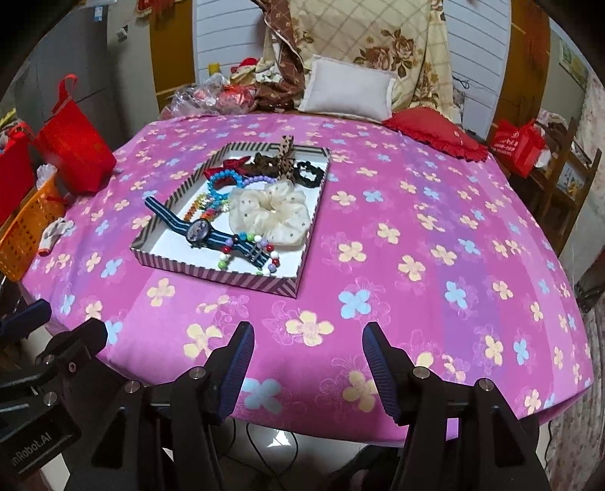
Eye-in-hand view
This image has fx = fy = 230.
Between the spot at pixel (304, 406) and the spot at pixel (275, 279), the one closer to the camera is the spot at pixel (304, 406).
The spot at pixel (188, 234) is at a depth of 29.0 centimeters.
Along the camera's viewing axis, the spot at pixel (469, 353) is 20.8 centimeters out.
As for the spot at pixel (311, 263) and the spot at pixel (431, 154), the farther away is the spot at pixel (431, 154).
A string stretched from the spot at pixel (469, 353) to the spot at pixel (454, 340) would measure 2.7 centimeters.
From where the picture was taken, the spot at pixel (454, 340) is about 22.0 centimeters away.
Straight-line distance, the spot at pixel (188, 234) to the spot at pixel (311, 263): 17.1 centimeters.
